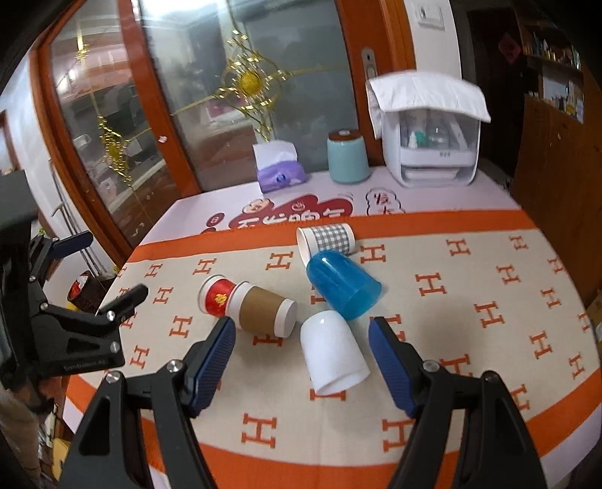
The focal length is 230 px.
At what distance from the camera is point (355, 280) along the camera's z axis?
11.51 inches

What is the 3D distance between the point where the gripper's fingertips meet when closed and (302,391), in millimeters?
183

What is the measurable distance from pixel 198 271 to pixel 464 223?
58.4 centimetres

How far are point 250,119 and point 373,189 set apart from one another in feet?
1.412

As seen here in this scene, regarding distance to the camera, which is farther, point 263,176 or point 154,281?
point 263,176

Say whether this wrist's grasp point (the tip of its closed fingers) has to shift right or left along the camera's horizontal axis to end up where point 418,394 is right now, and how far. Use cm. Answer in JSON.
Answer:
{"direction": "right", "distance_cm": 4.1}

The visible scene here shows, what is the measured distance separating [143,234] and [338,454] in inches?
60.49

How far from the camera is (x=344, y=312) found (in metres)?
0.288

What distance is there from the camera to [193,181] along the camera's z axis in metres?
0.749

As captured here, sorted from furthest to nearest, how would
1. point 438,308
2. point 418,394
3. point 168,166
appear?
point 168,166 → point 438,308 → point 418,394

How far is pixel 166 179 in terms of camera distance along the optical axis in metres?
0.827

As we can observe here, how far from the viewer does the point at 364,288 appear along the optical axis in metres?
0.284

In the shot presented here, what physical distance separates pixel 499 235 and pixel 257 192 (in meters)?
0.654

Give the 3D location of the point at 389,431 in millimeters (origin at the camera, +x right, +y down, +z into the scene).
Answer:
(101, 200, 196)

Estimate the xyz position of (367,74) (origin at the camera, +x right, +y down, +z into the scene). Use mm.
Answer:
(182, -520, 474)

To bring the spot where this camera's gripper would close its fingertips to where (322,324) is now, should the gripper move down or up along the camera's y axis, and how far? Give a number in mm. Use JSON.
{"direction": "down", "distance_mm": 40}

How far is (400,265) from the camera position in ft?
1.209

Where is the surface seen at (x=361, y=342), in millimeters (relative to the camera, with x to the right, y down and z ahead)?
(80, 112, 290)

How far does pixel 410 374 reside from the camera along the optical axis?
0.072m

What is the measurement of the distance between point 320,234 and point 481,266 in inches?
11.81

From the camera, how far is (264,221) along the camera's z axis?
543 mm

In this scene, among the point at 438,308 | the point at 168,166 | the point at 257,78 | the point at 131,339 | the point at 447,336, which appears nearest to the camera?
the point at 447,336

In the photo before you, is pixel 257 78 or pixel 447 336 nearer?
pixel 447 336

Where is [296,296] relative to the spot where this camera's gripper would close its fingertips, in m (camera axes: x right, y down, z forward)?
(-0.011, 0.024, 0.239)

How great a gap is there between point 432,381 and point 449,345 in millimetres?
250

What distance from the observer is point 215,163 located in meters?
0.721

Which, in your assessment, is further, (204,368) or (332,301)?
(332,301)
